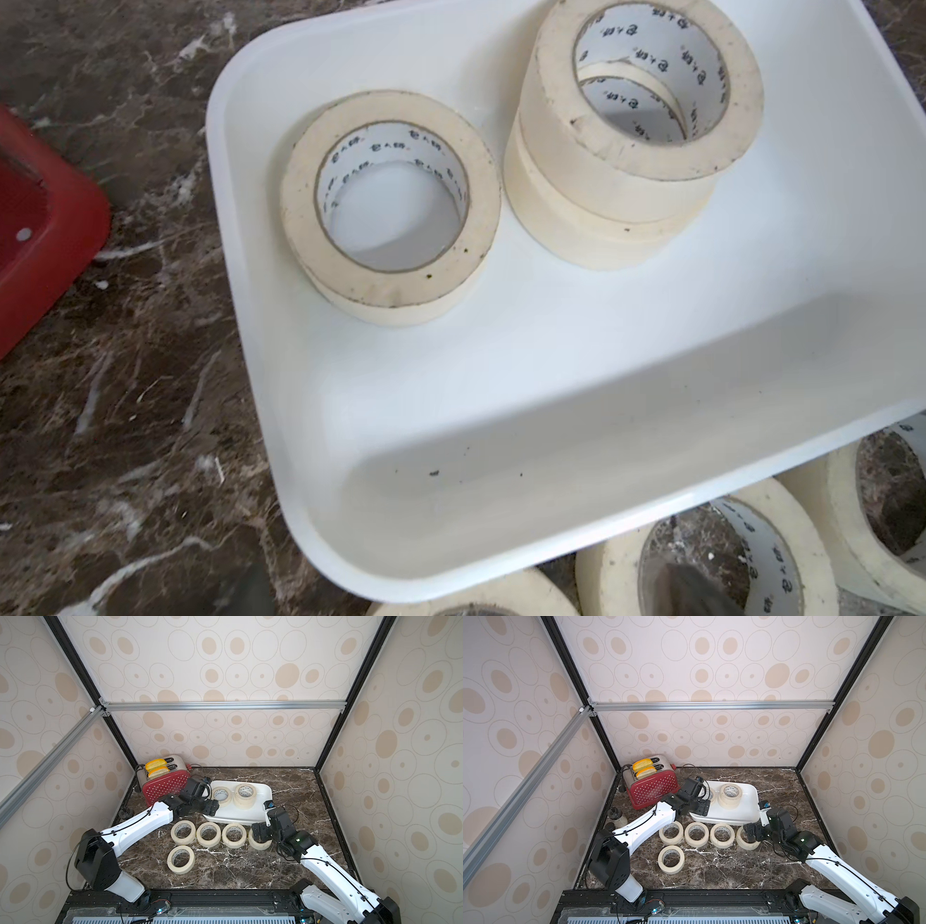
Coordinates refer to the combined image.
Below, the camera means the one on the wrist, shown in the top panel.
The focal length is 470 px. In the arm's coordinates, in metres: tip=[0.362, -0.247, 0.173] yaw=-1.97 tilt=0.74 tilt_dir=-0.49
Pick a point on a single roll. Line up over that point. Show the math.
Single roll: at (398, 309)
Where the gripper would land: (437, 509)
Gap right in the picture ≈ -0.021 m
Gap up in the picture ≈ 0.091 m
Picture right, in the arm's axes = (cos(yaw), sin(yaw)) = (cos(-1.97), sin(-1.97)) = (-0.389, -0.921)
Picture up, in the arm's axes = (-sin(yaw), cos(yaw)) = (0.921, -0.389)
Move = gap right × picture right + gap up × picture up = -0.021 × (-0.389, -0.921) + 0.091 × (0.921, -0.389) = (0.092, -0.016) m
Target = tip + move = (0.362, -0.247) + (0.092, -0.016) = (0.454, -0.263) m
Distance to move = √(0.092² + (-0.016)²) = 0.093 m
Lined up before moving (within 0.02 m)? 0.093 ≥ 0.02, so no
